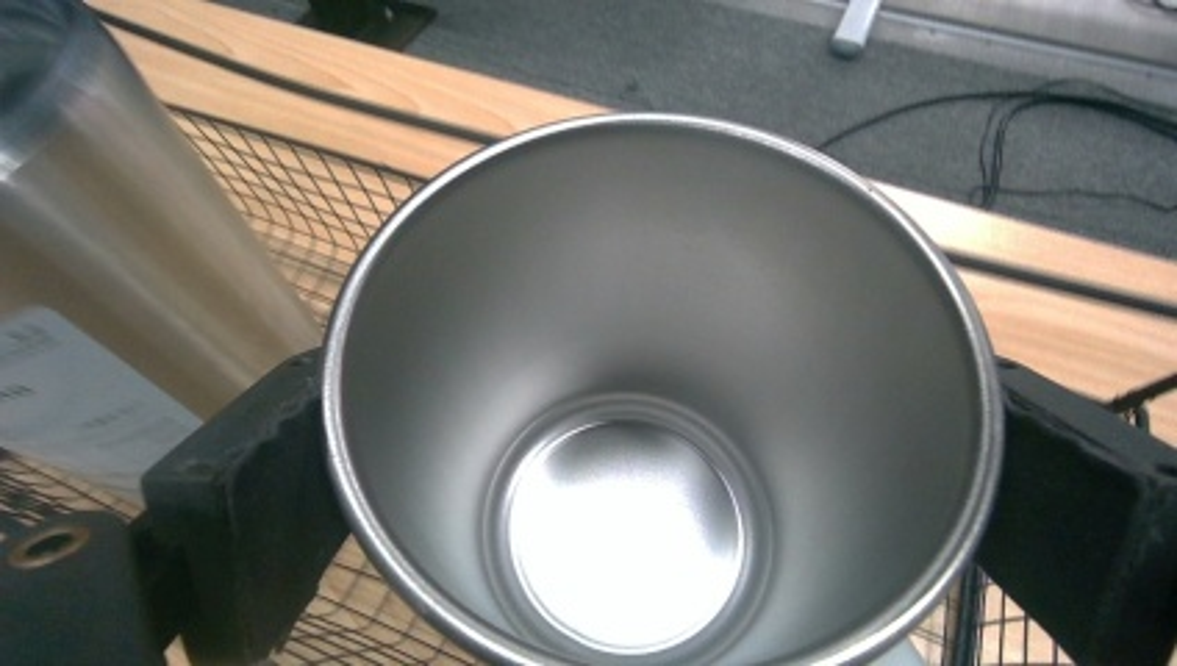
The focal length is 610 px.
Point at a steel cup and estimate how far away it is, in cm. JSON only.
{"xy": [662, 403], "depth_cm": 12.6}
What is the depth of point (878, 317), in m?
0.089
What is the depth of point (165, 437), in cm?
16.3
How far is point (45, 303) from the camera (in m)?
0.120
